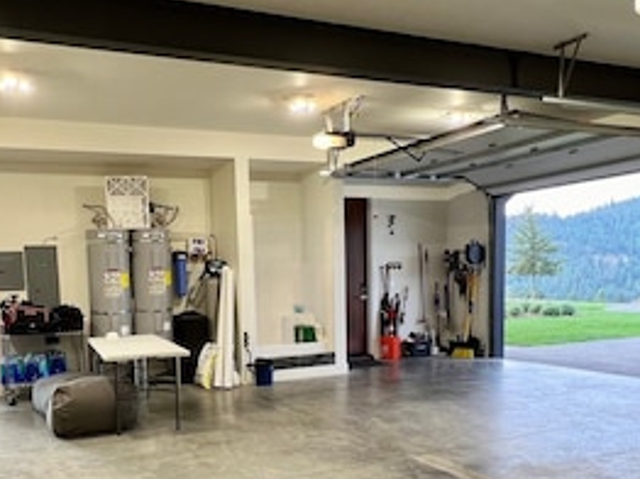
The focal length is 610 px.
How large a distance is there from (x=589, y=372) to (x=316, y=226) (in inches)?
165

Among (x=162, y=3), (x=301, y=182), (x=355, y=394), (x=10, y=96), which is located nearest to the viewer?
(x=162, y=3)

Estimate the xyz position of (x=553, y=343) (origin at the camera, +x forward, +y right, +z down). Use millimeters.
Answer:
(13017, 4731, 2268)

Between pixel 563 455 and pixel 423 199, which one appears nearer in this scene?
pixel 563 455

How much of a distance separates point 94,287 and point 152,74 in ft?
10.2

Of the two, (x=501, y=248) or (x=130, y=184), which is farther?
(x=501, y=248)

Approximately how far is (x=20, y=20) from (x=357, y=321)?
7.26m

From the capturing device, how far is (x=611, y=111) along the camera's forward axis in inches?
258

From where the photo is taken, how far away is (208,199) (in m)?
8.63

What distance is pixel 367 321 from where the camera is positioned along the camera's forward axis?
10.1 meters

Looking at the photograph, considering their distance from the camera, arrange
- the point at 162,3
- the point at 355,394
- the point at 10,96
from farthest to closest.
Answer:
the point at 355,394 > the point at 10,96 > the point at 162,3

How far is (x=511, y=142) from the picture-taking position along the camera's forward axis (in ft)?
26.3

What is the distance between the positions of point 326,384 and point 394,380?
3.06ft

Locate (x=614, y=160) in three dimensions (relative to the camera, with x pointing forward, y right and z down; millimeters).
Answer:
(8840, 3787, -907)

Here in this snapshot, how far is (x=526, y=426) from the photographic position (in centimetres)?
539

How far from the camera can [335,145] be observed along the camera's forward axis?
664cm

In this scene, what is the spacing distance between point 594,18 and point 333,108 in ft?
8.16

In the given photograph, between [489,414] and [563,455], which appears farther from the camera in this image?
[489,414]

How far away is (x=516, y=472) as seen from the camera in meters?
4.07

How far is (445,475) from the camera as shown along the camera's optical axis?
3996mm

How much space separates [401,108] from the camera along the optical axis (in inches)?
270

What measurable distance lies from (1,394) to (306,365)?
4.00m

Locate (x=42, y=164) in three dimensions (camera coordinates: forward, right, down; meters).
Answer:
(7.42, -3.40, -0.86)
